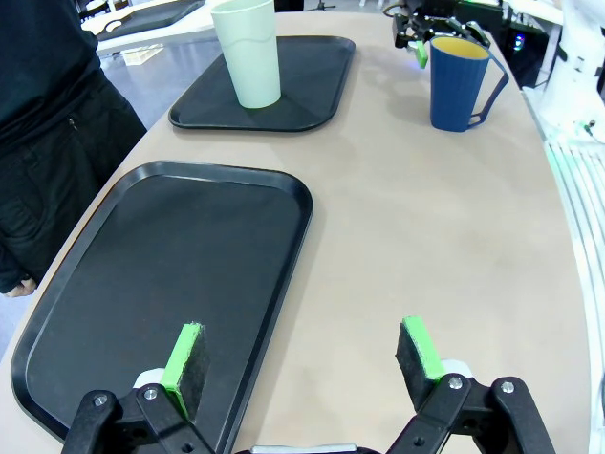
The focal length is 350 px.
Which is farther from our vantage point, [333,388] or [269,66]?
[269,66]

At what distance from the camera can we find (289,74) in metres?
0.567

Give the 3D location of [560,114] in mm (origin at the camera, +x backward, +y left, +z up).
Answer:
(-601, -586, 260)

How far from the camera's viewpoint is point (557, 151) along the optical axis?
59.9 centimetres

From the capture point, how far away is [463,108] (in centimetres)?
39.9

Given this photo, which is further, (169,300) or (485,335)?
(169,300)

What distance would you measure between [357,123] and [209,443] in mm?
415

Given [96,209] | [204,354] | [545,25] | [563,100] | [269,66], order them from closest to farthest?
[204,354] < [96,209] < [269,66] < [563,100] < [545,25]

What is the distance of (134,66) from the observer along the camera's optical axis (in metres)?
3.078

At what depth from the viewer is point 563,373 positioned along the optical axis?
226 millimetres

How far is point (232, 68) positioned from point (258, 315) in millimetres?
349

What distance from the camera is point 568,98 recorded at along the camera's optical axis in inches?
22.57

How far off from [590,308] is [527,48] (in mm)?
2358

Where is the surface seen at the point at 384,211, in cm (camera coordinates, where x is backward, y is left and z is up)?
(-35.7, -8.6, 1.6)

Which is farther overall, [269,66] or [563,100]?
[563,100]

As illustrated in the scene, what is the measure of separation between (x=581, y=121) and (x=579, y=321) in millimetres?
596

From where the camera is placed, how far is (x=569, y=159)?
583 mm

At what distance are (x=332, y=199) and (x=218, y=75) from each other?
1.243 feet

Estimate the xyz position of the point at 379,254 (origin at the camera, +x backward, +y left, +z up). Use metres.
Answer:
(-0.324, -0.074, -0.026)

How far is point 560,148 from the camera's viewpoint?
604 mm

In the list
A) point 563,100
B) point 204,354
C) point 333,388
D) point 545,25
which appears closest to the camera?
point 204,354

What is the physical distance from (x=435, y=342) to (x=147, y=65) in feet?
11.977

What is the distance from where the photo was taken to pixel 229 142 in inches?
17.96
